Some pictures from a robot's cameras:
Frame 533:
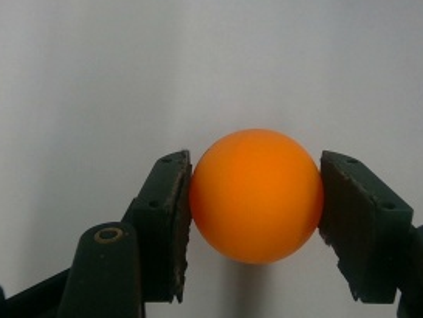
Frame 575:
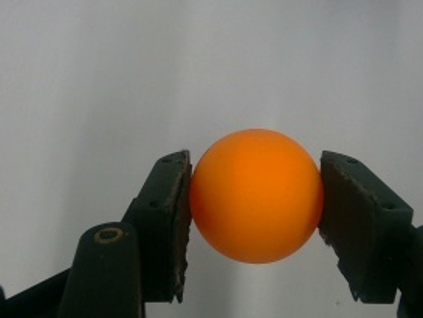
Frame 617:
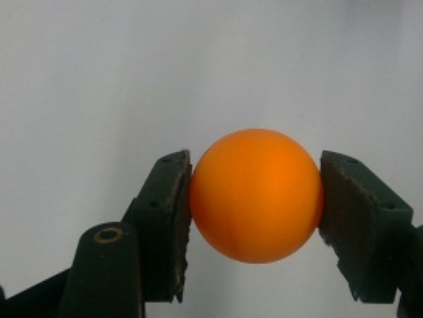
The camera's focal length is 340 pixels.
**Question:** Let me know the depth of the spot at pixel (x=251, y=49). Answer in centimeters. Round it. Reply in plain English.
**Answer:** Looks like 26 cm.

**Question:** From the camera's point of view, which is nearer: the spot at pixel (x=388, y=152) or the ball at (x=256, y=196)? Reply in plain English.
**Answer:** The nearer one is the ball at (x=256, y=196).

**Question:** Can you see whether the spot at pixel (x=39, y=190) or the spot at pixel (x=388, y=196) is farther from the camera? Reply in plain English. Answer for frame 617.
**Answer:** The spot at pixel (x=39, y=190) is more distant.

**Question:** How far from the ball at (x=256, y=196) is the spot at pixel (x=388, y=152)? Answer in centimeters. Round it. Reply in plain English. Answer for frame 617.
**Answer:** It's about 18 cm.

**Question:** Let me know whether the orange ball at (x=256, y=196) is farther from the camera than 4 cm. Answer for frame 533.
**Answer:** Yes.

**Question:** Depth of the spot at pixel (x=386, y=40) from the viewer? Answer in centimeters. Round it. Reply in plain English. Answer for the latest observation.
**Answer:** It's roughly 24 cm from the lens.

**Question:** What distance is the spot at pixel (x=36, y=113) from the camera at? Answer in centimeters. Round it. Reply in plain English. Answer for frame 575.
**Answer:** The camera is 21 cm from the spot at pixel (x=36, y=113).

